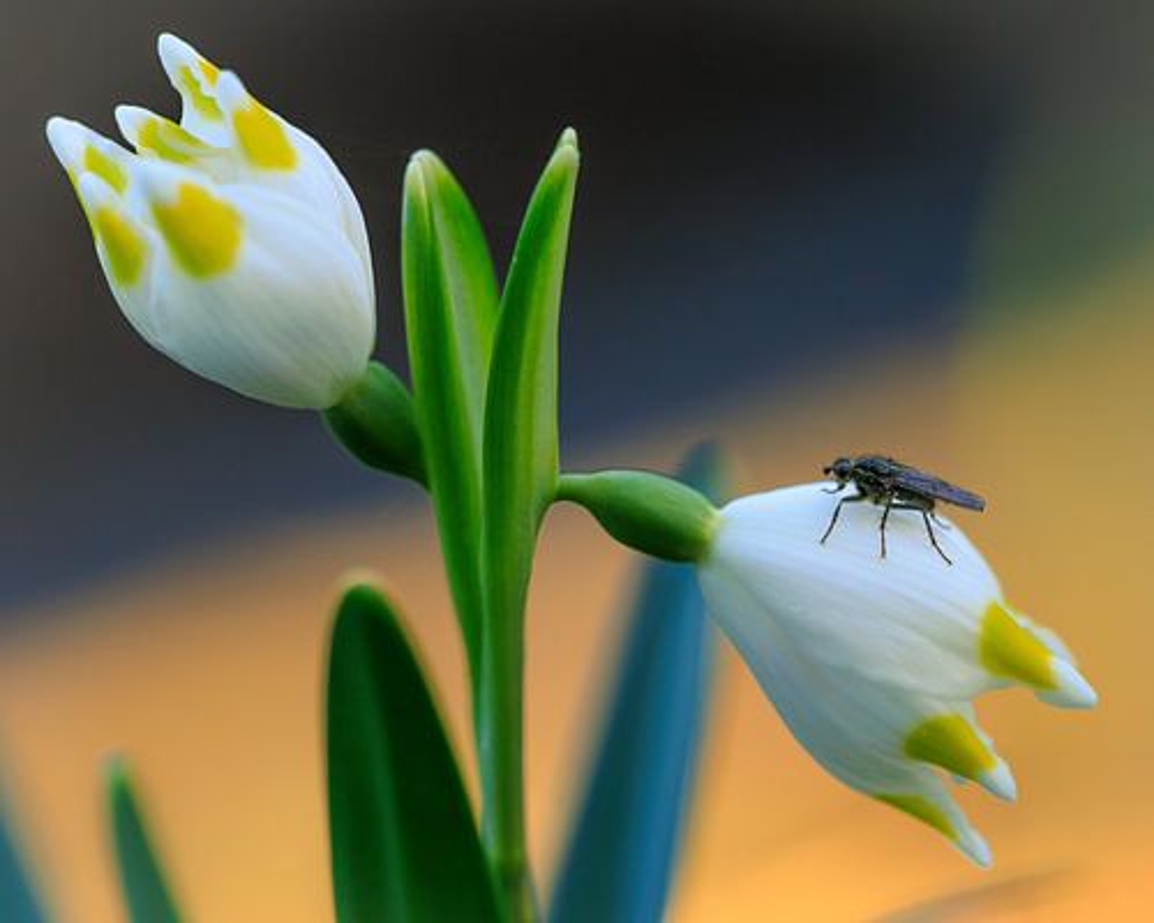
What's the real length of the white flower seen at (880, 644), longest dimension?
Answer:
0.9 inches
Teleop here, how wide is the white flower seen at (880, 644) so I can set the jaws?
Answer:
0.6 inches
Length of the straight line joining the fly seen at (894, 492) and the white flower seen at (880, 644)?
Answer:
0.4 inches
